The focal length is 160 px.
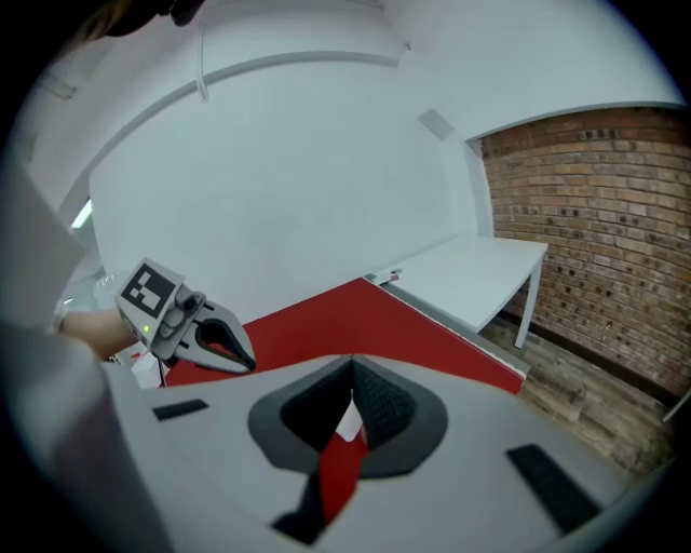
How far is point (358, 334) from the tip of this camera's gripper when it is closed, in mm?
423

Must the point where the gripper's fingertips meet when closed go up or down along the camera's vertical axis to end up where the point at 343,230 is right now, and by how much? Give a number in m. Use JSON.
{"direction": "up", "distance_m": 0.286}

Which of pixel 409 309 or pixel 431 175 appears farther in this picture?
pixel 431 175

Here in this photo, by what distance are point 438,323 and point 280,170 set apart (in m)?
0.925

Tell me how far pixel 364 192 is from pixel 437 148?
28.17 inches

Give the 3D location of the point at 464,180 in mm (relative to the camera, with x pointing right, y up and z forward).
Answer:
(812, 647, 901)

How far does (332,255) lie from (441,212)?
82.7cm

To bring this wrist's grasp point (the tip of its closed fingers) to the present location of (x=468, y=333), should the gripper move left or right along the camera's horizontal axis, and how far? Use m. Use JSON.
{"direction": "right", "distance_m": 0.322}

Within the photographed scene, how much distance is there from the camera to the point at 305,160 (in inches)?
28.07

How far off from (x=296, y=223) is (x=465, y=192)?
1142mm

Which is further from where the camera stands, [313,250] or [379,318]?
[313,250]

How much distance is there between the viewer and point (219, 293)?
28.68 inches

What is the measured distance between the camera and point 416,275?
0.743 m

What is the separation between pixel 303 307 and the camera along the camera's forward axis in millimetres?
797

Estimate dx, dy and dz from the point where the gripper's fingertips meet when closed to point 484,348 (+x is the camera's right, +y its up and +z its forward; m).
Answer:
(0.326, -0.121, 0.191)

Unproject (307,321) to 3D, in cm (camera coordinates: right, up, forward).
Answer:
(-17.2, -20.1, 66.5)

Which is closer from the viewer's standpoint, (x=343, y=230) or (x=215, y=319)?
(x=215, y=319)

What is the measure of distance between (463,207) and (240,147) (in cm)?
144.1

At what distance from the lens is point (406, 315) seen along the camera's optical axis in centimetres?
51.4

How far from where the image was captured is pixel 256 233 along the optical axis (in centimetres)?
72.9

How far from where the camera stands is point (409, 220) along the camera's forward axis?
95.8cm

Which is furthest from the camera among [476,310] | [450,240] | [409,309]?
[450,240]

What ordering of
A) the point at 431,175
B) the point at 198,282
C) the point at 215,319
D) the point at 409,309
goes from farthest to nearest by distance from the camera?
the point at 431,175, the point at 198,282, the point at 409,309, the point at 215,319

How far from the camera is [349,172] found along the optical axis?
0.791 m

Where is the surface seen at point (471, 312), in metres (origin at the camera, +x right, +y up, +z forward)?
(0.367, -0.115, 0.411)

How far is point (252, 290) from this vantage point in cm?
78.1

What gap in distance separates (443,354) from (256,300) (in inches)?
33.67
